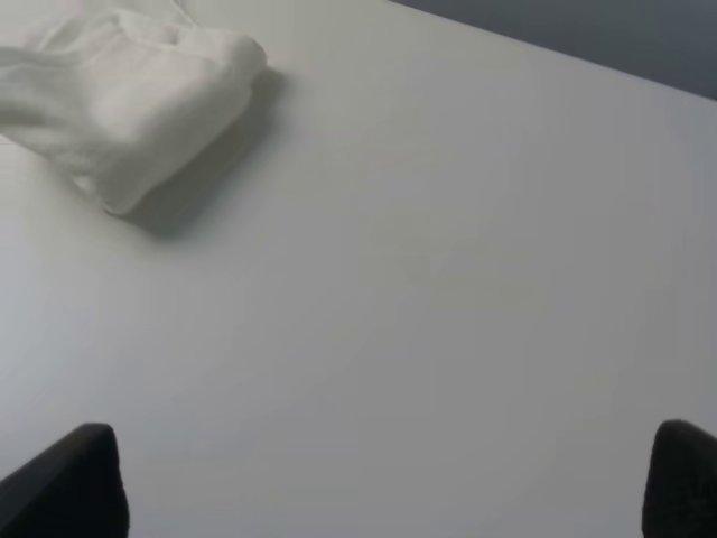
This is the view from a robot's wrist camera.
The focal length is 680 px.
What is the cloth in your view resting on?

The cloth is resting on a smooth, pale flat surface.

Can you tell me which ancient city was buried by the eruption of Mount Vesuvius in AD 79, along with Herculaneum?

Pompeii was buried along with Herculaneum in that eruption.

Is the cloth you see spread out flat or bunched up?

Bunched up.

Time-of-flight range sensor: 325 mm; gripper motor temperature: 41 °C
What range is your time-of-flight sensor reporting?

My time-of-flight sensor is reporting 325 mm.

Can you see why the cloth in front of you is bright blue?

It isn't blue; it's white.

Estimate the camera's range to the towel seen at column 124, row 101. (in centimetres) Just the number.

50.3

